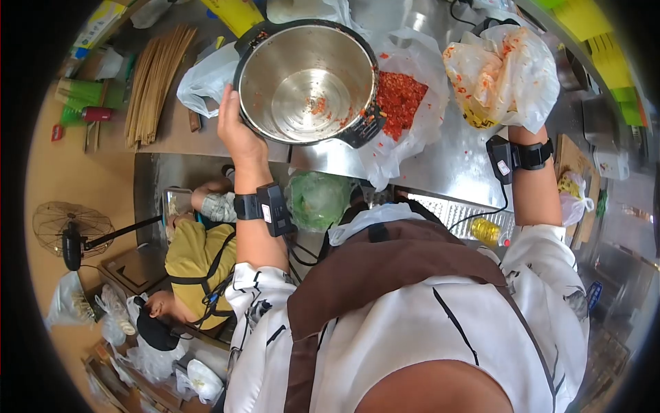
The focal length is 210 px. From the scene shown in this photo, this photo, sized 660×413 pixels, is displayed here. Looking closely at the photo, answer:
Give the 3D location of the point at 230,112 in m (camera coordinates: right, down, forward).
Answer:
(-0.159, -0.128, 0.228)

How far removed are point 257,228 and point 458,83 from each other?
0.351 metres

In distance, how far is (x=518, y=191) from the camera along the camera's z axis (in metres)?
0.256

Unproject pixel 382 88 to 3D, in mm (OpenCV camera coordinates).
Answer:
(66, -253, 394)

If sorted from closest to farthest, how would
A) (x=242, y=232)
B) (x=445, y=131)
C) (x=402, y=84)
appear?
(x=242, y=232) → (x=402, y=84) → (x=445, y=131)

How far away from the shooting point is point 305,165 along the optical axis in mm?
555

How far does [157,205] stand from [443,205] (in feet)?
7.467

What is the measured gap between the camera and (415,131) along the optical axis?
1.184 ft

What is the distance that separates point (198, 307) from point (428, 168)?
2.731 feet

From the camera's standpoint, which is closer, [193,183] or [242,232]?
[242,232]

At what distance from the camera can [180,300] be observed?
1.679 ft

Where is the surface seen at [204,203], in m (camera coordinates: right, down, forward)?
(-0.688, -0.026, 0.828)

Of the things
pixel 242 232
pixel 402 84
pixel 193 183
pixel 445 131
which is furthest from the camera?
pixel 193 183

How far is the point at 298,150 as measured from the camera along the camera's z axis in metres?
0.520

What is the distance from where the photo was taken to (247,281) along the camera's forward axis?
26.7cm

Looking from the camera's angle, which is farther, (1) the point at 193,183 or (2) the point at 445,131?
(1) the point at 193,183

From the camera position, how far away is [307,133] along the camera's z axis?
45.0 cm

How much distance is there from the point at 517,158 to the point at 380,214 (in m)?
0.286

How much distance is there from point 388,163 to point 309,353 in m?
0.310

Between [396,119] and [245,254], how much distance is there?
14.76 inches

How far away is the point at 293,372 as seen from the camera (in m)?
0.141

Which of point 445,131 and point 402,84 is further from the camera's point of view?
point 445,131

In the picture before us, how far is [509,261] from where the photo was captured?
257 mm
